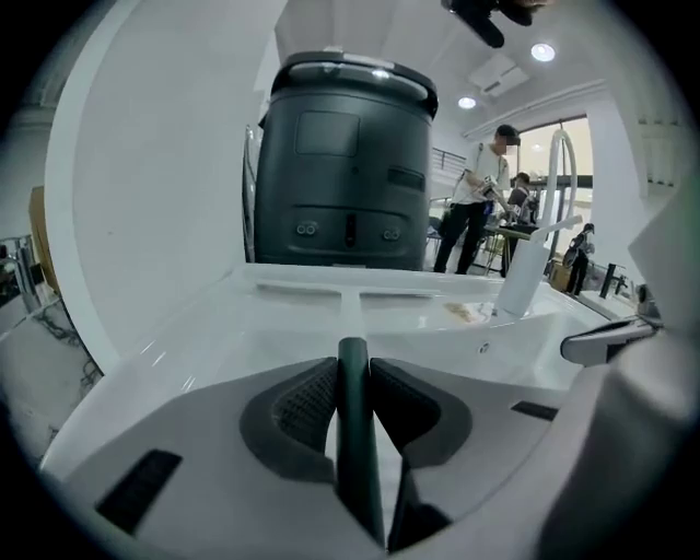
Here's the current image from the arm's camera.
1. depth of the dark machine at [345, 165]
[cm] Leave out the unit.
36.5
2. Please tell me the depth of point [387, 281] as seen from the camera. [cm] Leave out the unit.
23.1
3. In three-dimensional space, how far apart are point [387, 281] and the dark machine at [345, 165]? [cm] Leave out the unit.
32.2
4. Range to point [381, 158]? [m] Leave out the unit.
0.369
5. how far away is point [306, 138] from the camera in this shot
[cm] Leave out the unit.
33.0
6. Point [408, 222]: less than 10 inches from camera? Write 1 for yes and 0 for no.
0
